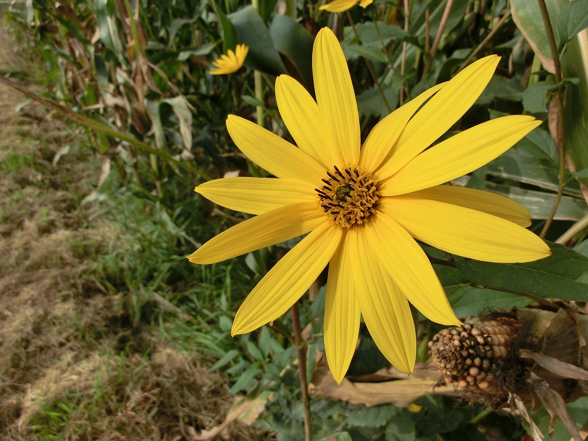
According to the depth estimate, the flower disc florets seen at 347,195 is 14 centimeters from the camera.
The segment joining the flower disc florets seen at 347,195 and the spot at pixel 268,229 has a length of 2 centimeters.
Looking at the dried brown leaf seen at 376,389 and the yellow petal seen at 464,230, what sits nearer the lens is the yellow petal.
